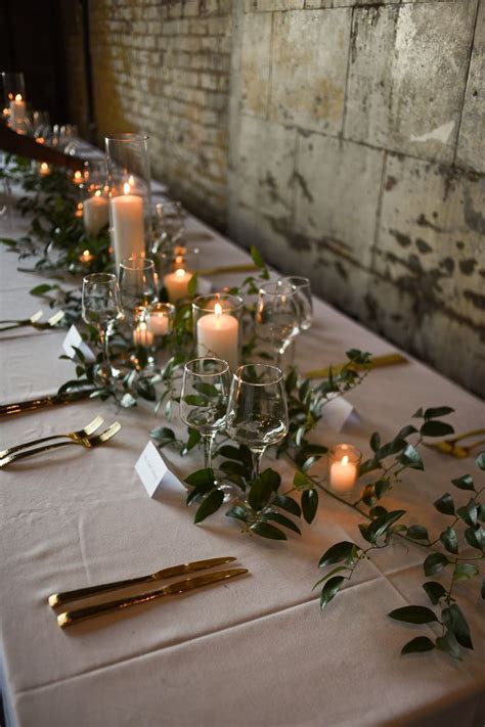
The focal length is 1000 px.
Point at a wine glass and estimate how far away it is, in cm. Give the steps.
Pixel: (257, 409)
Edges: (256, 479), (258, 364)
Apparent size = √((258 - 256)² + (479 - 364)²) = 115 px
Physical size ≈ 14.7 cm
Depth = focal length · physical size / apparent size = 1000 · 14.7 / 115 = 127.8 cm
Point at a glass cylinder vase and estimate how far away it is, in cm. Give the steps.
Pixel: (129, 194)
Edges: (127, 134), (130, 257)
Apparent size = √((130 - 127)² + (257 - 134)²) = 123 px
Physical size ≈ 24.5 cm
Depth = focal length · physical size / apparent size = 1000 · 24.5 / 123 = 199.2 cm
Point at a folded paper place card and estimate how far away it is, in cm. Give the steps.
Pixel: (156, 471)
Edges: (141, 453), (178, 491)
Apparent size = √((178 - 141)² + (491 - 453)²) = 53 px
Physical size ≈ 7.5 cm
Depth = focal length · physical size / apparent size = 1000 · 7.5 / 53 = 141.5 cm
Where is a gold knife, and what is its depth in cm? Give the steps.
Pixel: (145, 596)
Edges: (57, 621), (246, 570)
Apparent size = √((246 - 57)² + (621 - 570)²) = 196 px
Physical size ≈ 23.8 cm
Depth = focal length · physical size / apparent size = 1000 · 23.8 / 196 = 121.4 cm
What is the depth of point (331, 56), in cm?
253.1
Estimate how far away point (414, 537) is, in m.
1.308
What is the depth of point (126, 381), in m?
1.626
